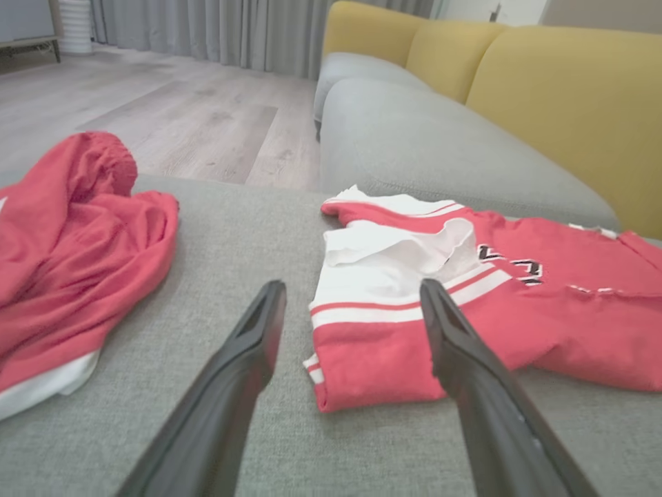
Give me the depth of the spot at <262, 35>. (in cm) about 308.7 centimetres
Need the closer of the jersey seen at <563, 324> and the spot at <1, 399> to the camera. the spot at <1, 399>
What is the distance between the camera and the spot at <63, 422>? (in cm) about 14.3 centimetres
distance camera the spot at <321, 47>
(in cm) about 315.6 centimetres
